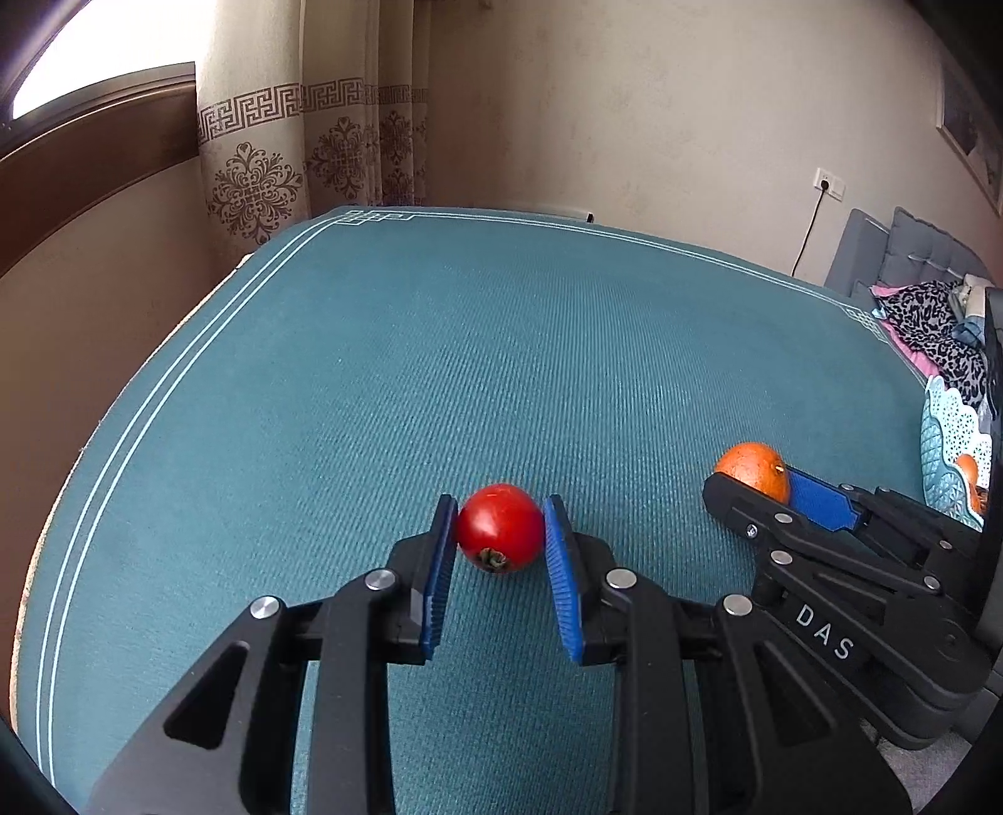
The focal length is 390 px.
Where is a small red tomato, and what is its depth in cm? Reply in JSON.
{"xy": [499, 527], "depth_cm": 11.2}
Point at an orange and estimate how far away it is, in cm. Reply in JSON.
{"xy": [750, 462], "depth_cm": 13.9}
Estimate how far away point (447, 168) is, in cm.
113.9
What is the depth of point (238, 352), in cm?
19.6
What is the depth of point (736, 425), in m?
0.191
